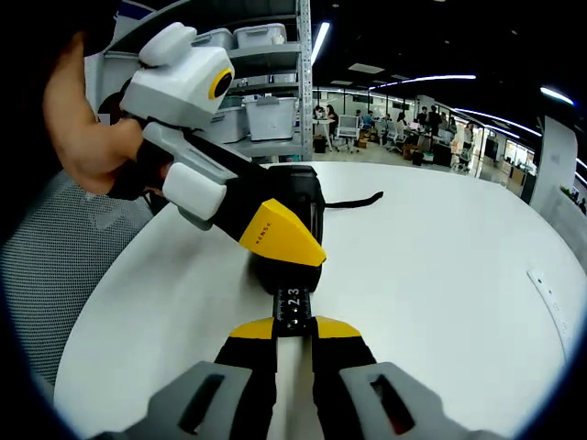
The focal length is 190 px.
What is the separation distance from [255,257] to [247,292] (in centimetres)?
4.5

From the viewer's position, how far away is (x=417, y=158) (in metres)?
3.324

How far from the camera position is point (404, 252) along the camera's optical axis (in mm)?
183

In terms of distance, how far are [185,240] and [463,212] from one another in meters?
0.447

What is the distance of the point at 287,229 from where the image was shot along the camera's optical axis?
106 mm

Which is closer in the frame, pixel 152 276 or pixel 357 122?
pixel 152 276

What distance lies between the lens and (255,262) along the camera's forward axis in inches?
7.07

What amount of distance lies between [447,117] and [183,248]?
6579 millimetres

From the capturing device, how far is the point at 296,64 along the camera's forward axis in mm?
931

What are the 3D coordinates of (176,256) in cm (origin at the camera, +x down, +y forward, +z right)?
(3.4, 18.6, -13.4)

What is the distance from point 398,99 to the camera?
4528 millimetres

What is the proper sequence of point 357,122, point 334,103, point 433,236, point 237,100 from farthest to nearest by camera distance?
point 334,103 → point 357,122 → point 237,100 → point 433,236

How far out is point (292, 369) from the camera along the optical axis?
0.095 metres

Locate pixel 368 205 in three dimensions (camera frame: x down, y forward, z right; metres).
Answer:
(-0.030, 0.273, 0.106)

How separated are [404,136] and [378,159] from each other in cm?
142.8

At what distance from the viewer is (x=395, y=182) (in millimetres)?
359

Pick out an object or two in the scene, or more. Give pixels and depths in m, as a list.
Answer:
- case (293, 197): 0.119 m

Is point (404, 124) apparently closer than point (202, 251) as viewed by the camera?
No
